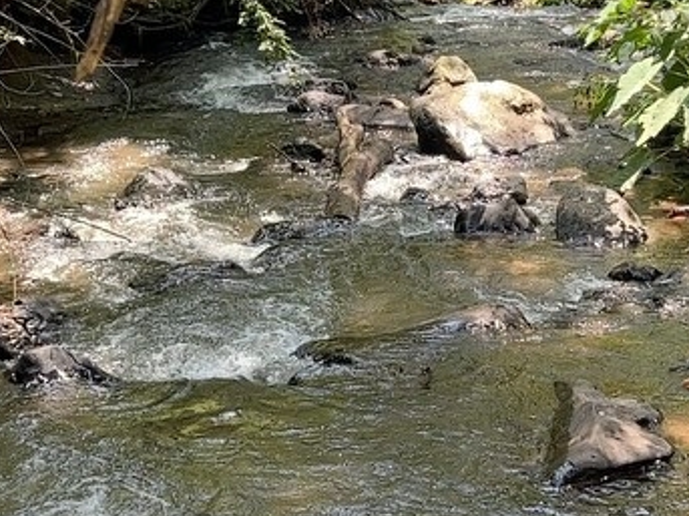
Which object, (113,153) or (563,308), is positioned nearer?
(563,308)

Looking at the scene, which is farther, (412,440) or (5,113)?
(5,113)

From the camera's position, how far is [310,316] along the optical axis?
8.65 m

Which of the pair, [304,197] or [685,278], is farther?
[304,197]

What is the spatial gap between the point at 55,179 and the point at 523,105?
5.42m

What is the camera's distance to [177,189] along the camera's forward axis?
12.0 metres

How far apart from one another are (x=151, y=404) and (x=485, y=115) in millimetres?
7169

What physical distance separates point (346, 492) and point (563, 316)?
2.92 m

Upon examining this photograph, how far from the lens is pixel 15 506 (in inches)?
239

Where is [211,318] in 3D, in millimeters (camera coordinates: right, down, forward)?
(-981, 452, 8606)

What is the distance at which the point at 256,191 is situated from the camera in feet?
39.6

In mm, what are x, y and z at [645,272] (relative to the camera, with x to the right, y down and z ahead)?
(2355, 108, 8886)

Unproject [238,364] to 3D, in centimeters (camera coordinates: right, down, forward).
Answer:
(-72, 73, 788)

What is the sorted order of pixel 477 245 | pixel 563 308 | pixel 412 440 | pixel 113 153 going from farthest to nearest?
1. pixel 113 153
2. pixel 477 245
3. pixel 563 308
4. pixel 412 440

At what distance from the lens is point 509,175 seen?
1218 centimetres

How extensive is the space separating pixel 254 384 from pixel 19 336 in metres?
1.94

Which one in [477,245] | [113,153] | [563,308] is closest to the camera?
[563,308]

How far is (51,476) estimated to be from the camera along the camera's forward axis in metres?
6.37

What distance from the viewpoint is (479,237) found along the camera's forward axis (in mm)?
10290

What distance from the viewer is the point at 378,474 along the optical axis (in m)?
6.21

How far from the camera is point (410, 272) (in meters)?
9.55

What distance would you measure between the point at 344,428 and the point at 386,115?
331 inches

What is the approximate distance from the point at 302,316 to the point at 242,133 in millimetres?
6281
